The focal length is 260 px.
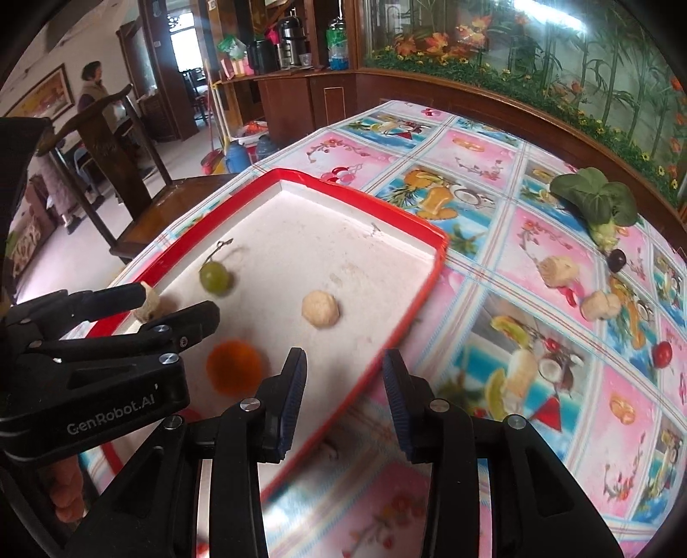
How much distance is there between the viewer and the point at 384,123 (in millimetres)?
388

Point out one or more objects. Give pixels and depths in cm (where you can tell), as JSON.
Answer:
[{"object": "dark fruit", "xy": [617, 260]}, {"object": "patterned counter", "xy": [537, 344], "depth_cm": 16.0}]

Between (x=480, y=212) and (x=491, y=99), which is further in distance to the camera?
(x=491, y=99)

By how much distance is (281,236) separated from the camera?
9.33 inches

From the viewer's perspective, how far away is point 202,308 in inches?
4.70

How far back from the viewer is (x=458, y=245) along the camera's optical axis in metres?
0.222

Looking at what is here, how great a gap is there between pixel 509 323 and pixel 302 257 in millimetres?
178

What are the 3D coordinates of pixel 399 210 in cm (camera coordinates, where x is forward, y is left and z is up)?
(20.7, -4.7, 6.2)

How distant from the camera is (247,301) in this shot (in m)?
0.197

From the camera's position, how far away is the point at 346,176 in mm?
298

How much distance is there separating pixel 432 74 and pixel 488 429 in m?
1.301

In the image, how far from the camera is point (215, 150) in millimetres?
1865

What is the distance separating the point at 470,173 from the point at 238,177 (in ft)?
0.987

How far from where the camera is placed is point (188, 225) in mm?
252

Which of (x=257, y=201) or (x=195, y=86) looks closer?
(x=257, y=201)

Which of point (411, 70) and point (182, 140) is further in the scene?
point (182, 140)

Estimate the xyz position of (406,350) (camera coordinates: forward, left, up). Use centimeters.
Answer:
(17.1, -4.4, -4.3)

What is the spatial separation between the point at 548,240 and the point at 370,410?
0.258 metres
